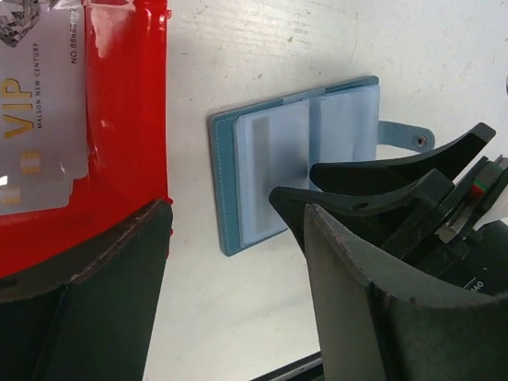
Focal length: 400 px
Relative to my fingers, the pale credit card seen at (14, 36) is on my left.
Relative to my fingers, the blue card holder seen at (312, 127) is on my right.
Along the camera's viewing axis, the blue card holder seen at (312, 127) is 297 mm out.
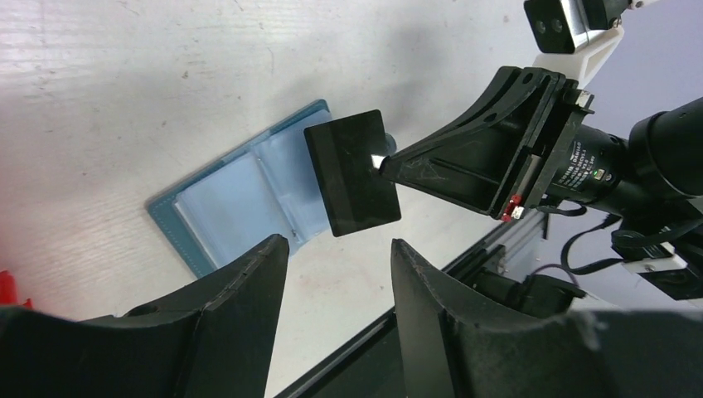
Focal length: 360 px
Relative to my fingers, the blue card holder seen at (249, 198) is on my left.
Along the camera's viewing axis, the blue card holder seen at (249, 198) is 270 mm out.
